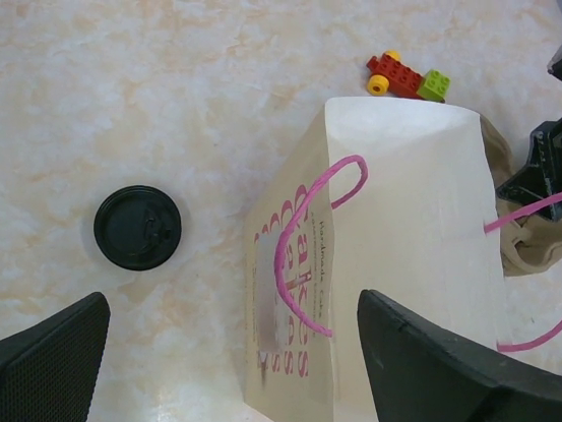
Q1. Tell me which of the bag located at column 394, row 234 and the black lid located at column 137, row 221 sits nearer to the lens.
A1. bag

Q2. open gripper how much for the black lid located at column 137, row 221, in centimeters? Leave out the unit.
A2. 9.3

